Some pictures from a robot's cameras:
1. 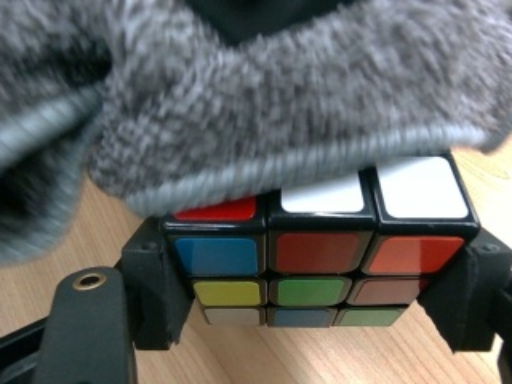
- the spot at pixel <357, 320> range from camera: 10.6cm
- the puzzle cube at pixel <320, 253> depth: 7.4cm
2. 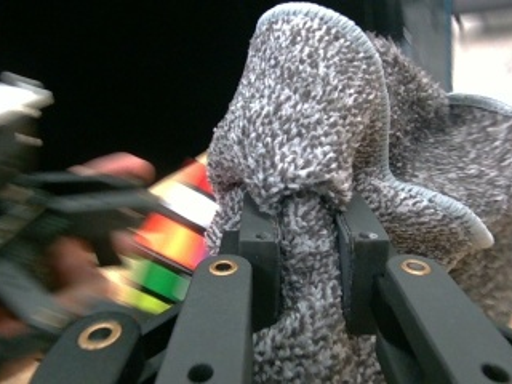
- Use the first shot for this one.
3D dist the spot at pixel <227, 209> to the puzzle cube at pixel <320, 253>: 2.2cm
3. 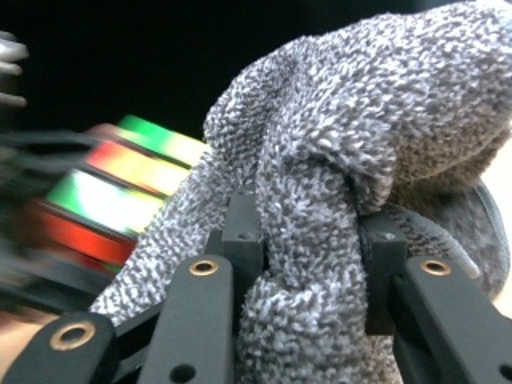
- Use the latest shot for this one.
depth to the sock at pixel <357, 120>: 7.1cm
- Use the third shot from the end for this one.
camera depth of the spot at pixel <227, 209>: 7.0cm
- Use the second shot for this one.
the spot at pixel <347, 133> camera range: 8.3cm
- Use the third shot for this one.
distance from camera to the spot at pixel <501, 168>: 36.2cm
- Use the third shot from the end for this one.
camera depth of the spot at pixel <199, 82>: 7.6cm
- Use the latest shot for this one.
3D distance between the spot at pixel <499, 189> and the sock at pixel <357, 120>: 34.2cm
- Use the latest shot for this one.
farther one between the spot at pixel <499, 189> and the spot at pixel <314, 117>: the spot at pixel <499, 189>
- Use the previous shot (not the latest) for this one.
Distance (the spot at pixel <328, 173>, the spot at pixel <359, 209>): 1.2cm
